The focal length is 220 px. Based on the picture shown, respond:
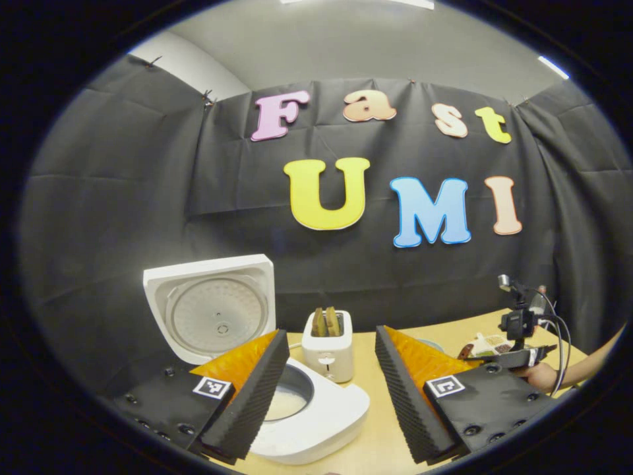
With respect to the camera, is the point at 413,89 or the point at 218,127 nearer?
the point at 413,89

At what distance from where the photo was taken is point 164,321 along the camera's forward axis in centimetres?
27.4

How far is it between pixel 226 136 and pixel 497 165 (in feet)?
4.543

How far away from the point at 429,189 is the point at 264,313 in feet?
2.680

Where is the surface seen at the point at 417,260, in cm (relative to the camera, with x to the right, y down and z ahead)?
(42.0, 10.7, 80.1)

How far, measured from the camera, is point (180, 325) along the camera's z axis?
303 mm

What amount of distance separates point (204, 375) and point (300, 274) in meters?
0.816

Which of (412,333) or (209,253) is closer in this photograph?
(412,333)

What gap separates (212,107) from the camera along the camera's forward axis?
3.104ft

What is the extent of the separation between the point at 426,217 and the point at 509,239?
1.549 ft

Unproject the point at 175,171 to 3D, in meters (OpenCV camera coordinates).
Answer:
(-0.683, -0.356, 0.803)

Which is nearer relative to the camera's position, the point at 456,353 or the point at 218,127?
the point at 456,353

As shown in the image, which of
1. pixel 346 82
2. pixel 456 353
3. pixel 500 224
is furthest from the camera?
pixel 346 82

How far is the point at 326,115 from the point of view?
869mm

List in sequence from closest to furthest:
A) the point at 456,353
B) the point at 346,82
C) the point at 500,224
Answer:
the point at 456,353 → the point at 500,224 → the point at 346,82

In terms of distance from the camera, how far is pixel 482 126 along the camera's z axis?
67.5cm

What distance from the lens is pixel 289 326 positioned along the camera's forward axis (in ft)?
2.986

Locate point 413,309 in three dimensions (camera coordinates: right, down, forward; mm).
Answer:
(428, 361, 815)

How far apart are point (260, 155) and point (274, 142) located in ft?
0.311

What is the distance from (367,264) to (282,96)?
107.5cm

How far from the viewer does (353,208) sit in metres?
0.850

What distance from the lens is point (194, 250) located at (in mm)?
921

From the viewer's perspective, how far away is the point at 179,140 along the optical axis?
79.8cm
